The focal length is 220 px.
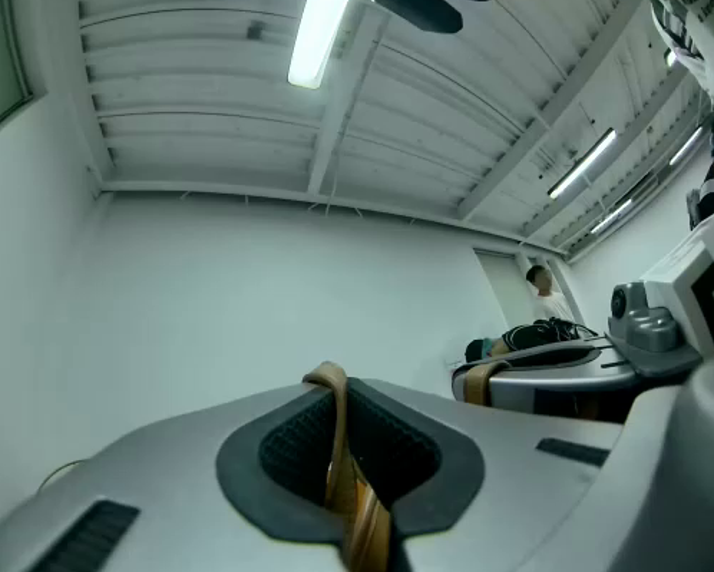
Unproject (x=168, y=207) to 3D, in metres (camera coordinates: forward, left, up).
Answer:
(1.636, 1.874, 0.774)

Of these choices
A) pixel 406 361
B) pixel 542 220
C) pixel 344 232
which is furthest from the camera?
pixel 542 220

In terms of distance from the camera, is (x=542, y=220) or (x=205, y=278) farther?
(x=542, y=220)

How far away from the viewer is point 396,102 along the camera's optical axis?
5.101ft

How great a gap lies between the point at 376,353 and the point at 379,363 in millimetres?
86

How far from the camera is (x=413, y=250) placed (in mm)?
2544

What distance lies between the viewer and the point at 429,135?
189.0 centimetres

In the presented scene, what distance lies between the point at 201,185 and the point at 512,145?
3506 mm

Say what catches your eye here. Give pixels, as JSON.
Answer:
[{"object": "thin tan strap", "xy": [343, 469]}]

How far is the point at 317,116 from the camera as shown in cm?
157.8

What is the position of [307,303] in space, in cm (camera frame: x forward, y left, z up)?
(175.4, 40.7, -14.4)

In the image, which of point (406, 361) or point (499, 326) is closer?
point (406, 361)

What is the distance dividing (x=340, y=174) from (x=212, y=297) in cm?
175.5

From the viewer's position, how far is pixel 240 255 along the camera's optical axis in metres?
1.72

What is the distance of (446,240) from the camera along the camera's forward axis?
2.93 meters

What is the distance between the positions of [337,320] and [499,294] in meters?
2.56

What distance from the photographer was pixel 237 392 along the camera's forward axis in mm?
1255

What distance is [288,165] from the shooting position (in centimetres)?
195.0
